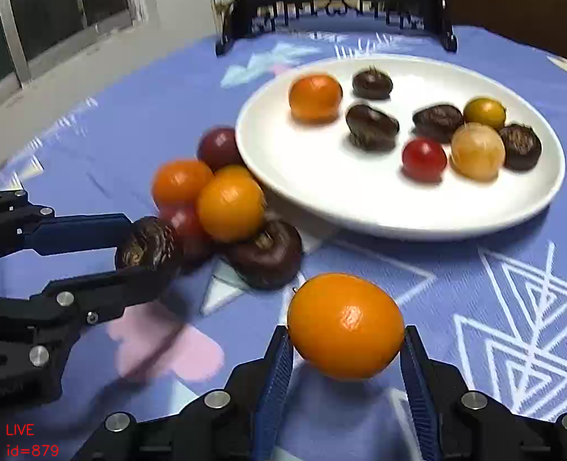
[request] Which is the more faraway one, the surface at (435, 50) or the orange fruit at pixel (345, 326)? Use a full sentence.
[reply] Checking the surface at (435, 50) against the orange fruit at pixel (345, 326), the farther from the camera turns out to be the surface at (435, 50).
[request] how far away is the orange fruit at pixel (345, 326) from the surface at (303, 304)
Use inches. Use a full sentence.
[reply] The actual distance between the surface at (303, 304) and the orange fruit at pixel (345, 326) is close to 0.7 inches.
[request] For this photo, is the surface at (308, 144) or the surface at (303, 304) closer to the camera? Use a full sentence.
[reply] The surface at (308, 144) and the surface at (303, 304) differ in depth, and the closer of them is the surface at (303, 304).
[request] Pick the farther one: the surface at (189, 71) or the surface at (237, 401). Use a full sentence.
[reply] Between the surface at (189, 71) and the surface at (237, 401), the one lying at greater depth is the surface at (189, 71).
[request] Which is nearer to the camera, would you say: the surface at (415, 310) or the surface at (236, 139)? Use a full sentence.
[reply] Of the surface at (236, 139) and the surface at (415, 310), the one nearer the lens is the surface at (415, 310).
